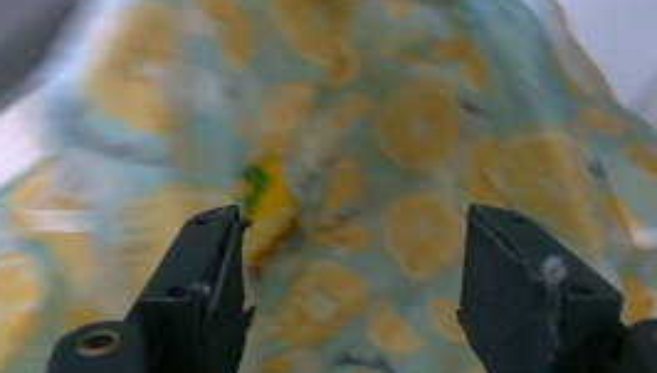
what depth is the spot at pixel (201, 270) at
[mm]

77 mm

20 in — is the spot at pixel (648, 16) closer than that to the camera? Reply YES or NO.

YES

